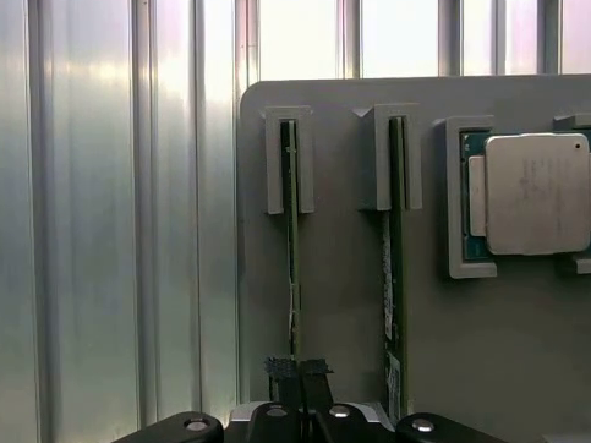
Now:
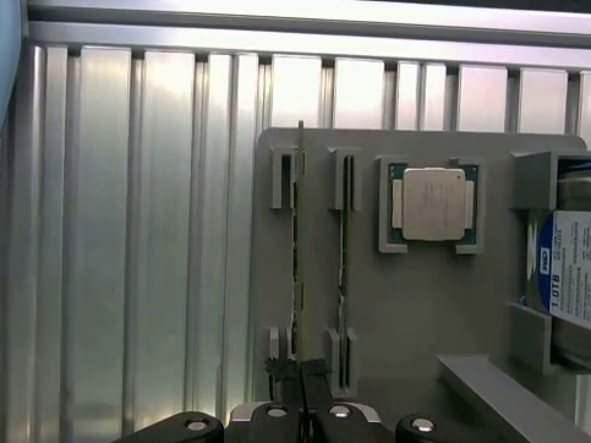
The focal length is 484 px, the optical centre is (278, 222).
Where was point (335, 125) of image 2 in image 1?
[364, 74]
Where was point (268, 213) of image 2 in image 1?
[263, 223]
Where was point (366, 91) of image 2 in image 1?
[411, 17]
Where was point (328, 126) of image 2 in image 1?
[352, 76]
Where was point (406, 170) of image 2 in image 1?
[490, 139]
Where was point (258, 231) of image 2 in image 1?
[248, 253]
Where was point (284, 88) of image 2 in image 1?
[279, 19]
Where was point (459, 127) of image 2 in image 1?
[562, 69]
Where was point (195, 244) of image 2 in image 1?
[147, 277]
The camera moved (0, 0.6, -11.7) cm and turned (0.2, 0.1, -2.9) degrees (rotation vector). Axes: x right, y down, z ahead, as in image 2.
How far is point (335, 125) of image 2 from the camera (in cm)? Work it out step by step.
In image 1: (364, 74)
Lens distortion: small
Corrected for the turn = (364, 74) rotated by (-0.2, -0.1, 2.9) degrees = (370, 80)
Parallax in y = 80 - 125 = -45 px
Pixels from centre = 80 - 222 = -142 px
Depth = (focal length · move down - pixels from centre · move ahead) / parallax = (484 · 0.6 - (-142) · (-11.7)) / (-45) = (290.4 - 1661.4) / (-45) = -1371 / (-45) = 30.5 cm
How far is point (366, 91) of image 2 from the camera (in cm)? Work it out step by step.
In image 1: (411, 17)
Lens distortion: small
Corrected for the turn = (411, 17) rotated by (-0.2, -0.1, 2.9) degrees = (420, 26)
Parallax in y = 26 - 91 = -65 px
Pixels from centre = 26 - 222 = -196 px
Depth = (focal length · move down - pixels from centre · move ahead) / parallax = (484 · 0.6 - (-196) · (-11.7)) / (-65) = (290.4 - 2293.2) / (-65) = -2002.8 / (-65) = 30.8 cm
